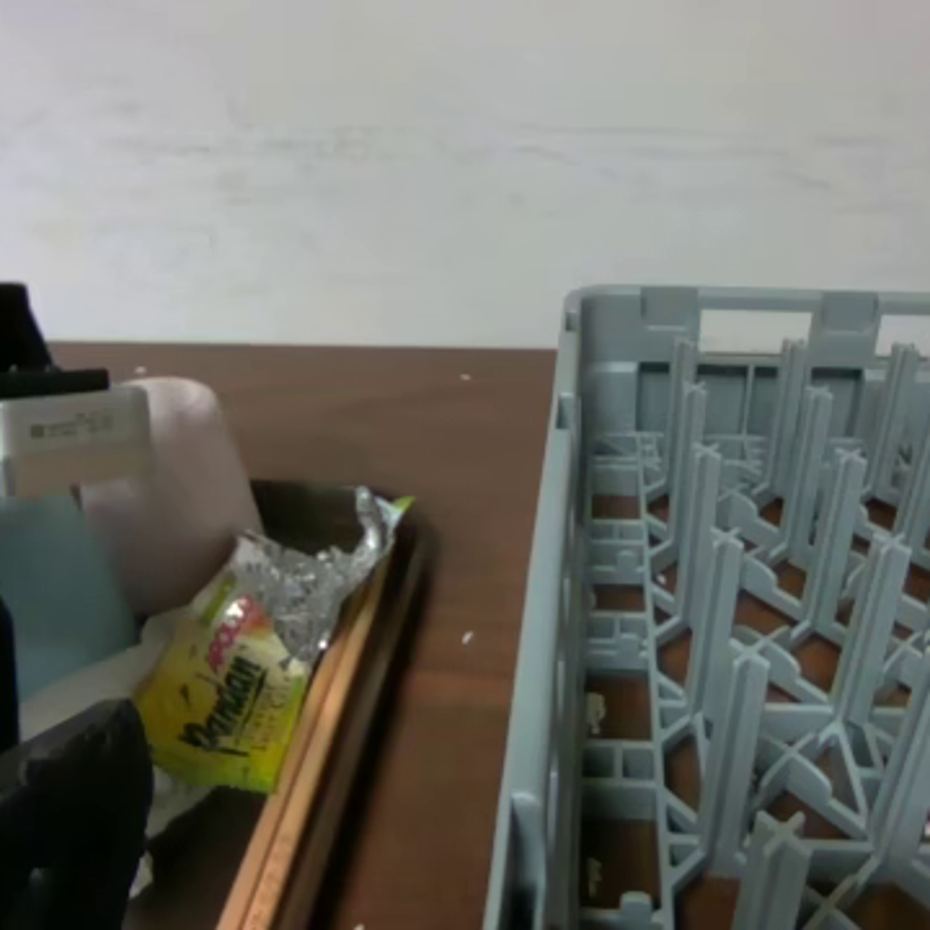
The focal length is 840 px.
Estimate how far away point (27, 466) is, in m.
0.202
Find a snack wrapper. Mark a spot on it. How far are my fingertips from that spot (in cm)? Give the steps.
Where the fingertips would meet: at (571, 769), depth ≈ 9.5 cm
Snack wrapper: at (223, 693), depth ≈ 29.7 cm
Ahead = object depth - fingertip depth = 29.7 - 9.5 = 20.2 cm
Right of the fingertips ≈ -12.4 cm
Down from the fingertips ≈ 4.8 cm
Straight-line distance = √(ahead² + right² + down²) = √(20.2² + (-12.4)² + 4.8²) = 24.2 cm
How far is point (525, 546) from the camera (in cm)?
40.8
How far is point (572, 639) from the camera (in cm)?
25.5
